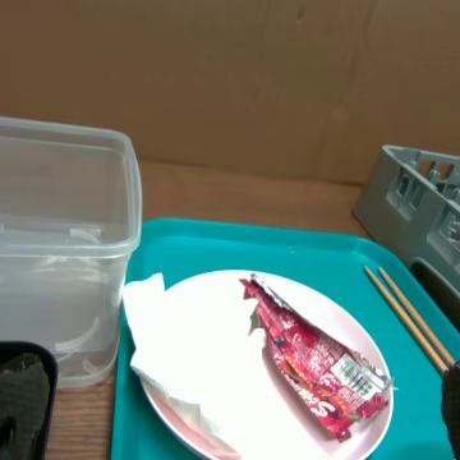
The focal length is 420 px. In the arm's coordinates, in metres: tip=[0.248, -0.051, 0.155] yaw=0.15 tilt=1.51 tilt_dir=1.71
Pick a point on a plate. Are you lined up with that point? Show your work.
Plate: at (212, 288)
Where the gripper would land if it went straight down: below the image
Error right in the image ≈ 0.006 m
Error up in the image ≈ 0.215 m
Image right, in the arm's axes = (cos(yaw), sin(yaw)) = (cos(0.15), sin(0.15)) = (0.989, 0.149)
Image up, in the arm's axes = (-sin(yaw), cos(yaw)) = (-0.149, 0.989)
Move = error right × image right + error up × image up = 0.006 × (0.989, 0.149) + 0.215 × (-0.149, 0.989) = (-0.026, 0.214) m
Goal = tip + move = (0.248, -0.051) + (-0.026, 0.214) = (0.222, 0.163) m
Distance to move = √((-0.026)² + 0.214²) = 0.216 m
Lined up (within 0.02 m)? 0.216 ≥ 0.02, so no
